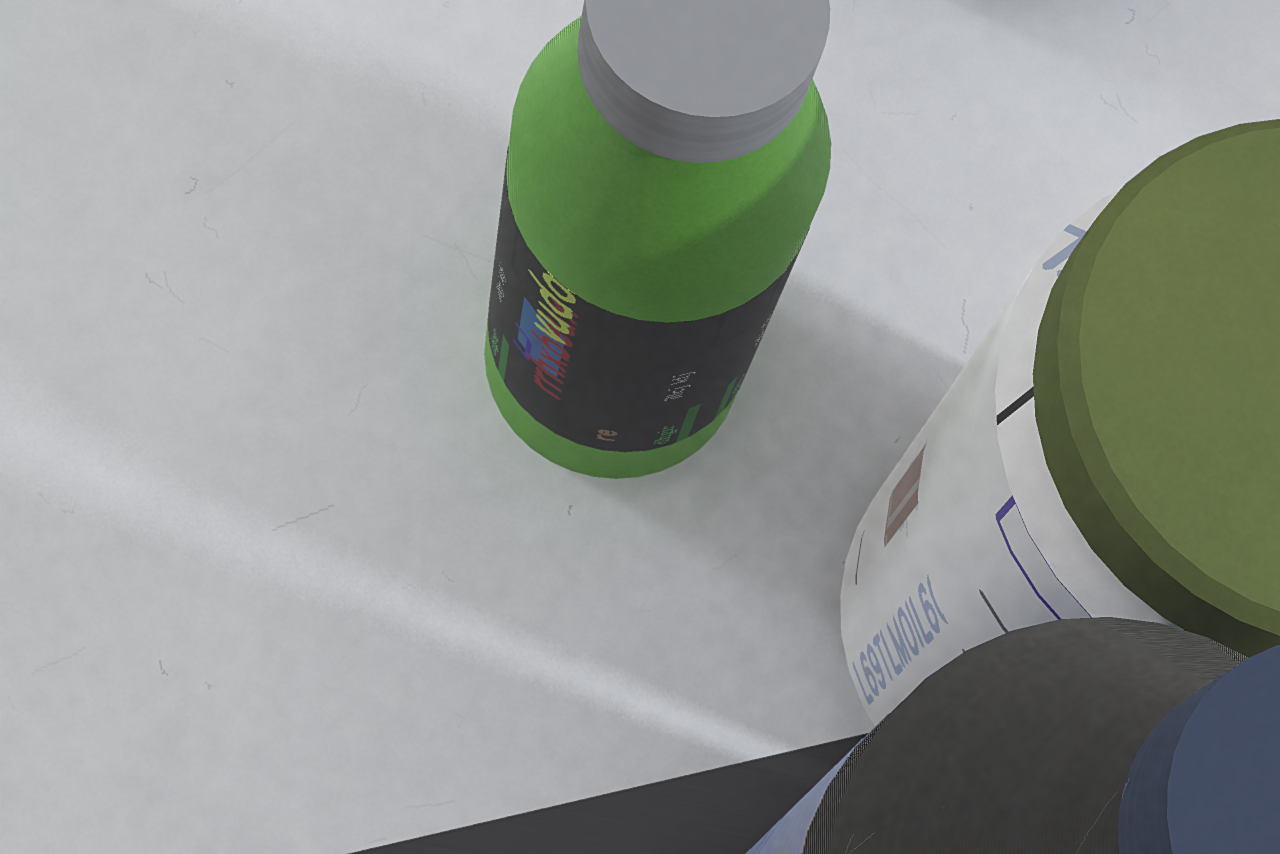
[INFO] range the bottle located at (651,222) to the surface at (655,435): 3.0 inches
[INFO] the surface at (1121,536) distance from lens: 10.6 inches
[INFO] d_depth(the surface at (574,6), the bottle located at (651,222)): 4.7 inches
[INFO] camera-nearest of the surface at (140,765) and the surface at (1109,310): the surface at (1109,310)
[INFO] the surface at (1081,723) observed depth: 8.7 inches
[INFO] the surface at (655,435) range from camera: 14.8 inches
[INFO] the surface at (521,446) range from camera: 15.6 inches
